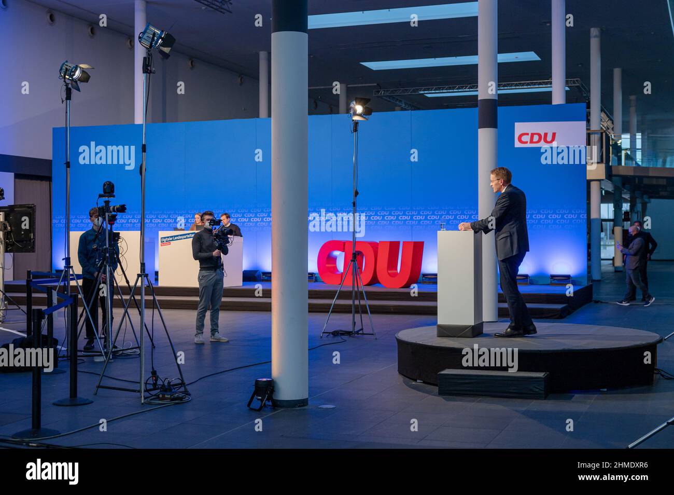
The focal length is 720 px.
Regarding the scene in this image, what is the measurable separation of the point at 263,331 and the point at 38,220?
34.6 ft

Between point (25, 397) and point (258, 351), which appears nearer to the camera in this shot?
point (25, 397)

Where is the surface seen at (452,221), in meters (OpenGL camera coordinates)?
(2.48, 0.56, -15.54)

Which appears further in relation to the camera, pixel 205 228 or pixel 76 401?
pixel 205 228

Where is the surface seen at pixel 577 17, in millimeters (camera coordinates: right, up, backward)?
(5917, 5649, -17828)

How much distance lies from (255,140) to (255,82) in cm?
1001

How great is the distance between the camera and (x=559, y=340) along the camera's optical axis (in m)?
6.79

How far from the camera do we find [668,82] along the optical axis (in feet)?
82.0

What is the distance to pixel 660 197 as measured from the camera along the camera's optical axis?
3556cm

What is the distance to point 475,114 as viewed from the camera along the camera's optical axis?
1547cm

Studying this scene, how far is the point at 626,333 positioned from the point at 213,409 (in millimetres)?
4177

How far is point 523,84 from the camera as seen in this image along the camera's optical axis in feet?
82.5

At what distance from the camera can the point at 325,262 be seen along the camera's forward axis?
50.1 feet

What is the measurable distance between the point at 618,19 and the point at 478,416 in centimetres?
1534

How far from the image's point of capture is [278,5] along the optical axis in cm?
573

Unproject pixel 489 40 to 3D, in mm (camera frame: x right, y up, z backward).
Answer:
(2153, 2914, -10211)

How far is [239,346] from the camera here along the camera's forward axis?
9.17 m

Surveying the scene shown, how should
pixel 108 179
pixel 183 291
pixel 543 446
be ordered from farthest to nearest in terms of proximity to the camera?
pixel 108 179, pixel 183 291, pixel 543 446

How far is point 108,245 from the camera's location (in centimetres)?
795

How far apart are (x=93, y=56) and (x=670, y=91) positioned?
20126 mm

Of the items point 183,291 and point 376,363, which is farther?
point 183,291

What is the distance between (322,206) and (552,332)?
9639mm

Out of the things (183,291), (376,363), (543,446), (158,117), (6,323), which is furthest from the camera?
(158,117)
